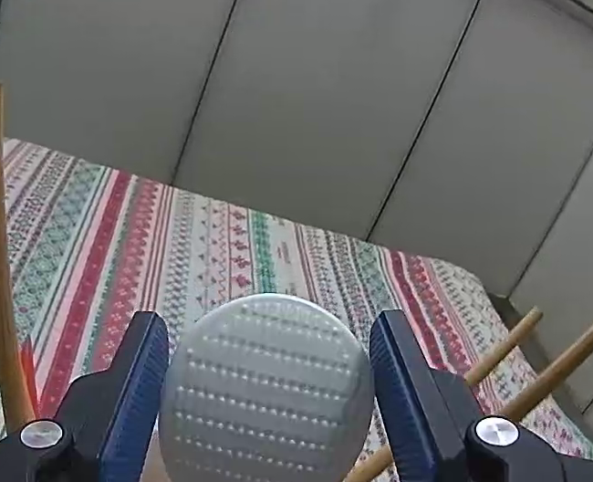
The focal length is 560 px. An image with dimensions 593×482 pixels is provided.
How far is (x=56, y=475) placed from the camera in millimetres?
75

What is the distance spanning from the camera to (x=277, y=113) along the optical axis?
3.243 ft

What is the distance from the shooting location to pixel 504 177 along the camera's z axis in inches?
43.90

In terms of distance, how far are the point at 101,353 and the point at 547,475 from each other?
33.4 cm

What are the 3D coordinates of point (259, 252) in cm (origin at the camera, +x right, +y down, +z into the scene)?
(-3.6, 1.1, 55.3)

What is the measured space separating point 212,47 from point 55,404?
746mm

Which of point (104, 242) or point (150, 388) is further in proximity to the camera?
point (104, 242)

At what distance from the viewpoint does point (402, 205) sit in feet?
3.671

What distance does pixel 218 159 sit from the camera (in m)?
1.021

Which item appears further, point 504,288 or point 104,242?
point 504,288

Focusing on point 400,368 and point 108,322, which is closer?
point 400,368

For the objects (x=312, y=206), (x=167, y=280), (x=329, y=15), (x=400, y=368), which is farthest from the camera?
(x=312, y=206)

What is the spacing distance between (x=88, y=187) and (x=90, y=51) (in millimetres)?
488

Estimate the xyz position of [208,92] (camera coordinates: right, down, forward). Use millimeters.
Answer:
(-155, -260, 954)

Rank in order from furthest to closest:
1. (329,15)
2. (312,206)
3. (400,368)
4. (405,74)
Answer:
(312,206)
(405,74)
(329,15)
(400,368)

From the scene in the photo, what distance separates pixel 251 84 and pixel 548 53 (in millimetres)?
589

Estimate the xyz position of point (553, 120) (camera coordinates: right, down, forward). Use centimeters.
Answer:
(53.6, -23.9, 105.8)

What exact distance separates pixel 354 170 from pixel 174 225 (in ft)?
1.949

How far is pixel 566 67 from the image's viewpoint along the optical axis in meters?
1.001

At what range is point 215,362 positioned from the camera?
0.390 feet

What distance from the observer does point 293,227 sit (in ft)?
2.038

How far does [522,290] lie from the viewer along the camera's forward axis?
49.28 inches

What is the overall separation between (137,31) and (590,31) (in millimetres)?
882
